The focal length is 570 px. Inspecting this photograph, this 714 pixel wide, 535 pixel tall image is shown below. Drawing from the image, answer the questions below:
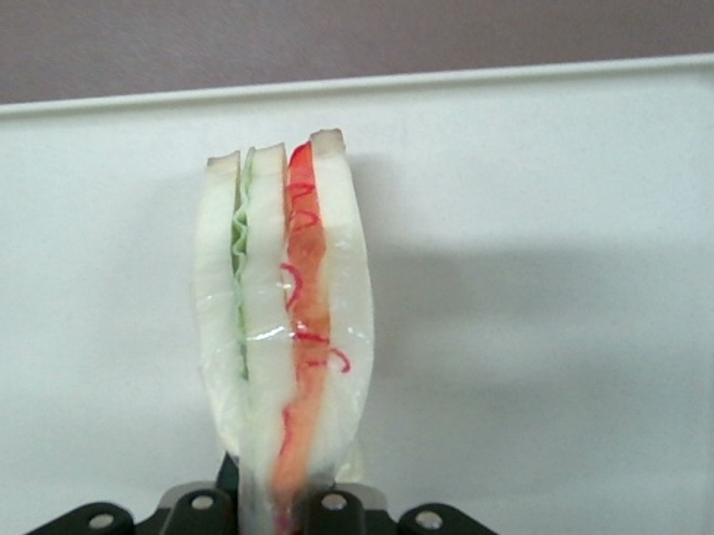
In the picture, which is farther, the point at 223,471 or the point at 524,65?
the point at 524,65

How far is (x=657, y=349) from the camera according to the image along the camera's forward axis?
9.79 inches

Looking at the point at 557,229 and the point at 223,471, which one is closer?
the point at 223,471

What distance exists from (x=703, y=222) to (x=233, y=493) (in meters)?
0.215

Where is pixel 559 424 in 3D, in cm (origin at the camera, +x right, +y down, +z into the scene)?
(8.9, 7.0, 25.5)

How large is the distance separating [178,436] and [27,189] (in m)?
0.126

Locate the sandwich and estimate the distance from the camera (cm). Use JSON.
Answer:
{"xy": [283, 314], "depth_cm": 16.0}

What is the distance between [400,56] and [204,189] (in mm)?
97

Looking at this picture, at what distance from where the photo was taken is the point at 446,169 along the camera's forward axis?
23.3 centimetres

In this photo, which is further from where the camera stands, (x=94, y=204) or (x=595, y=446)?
(x=595, y=446)

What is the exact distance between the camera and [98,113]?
0.228 metres

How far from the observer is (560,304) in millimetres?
244

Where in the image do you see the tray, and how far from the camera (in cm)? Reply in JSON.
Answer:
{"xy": [559, 285], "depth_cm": 24.3}

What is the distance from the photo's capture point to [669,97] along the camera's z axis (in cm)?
22.9

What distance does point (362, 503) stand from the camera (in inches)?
4.92

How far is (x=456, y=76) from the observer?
225 millimetres

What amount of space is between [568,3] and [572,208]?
0.259 feet

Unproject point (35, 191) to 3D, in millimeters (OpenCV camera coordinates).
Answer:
(-136, -32, 233)

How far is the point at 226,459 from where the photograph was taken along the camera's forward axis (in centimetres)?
13.7
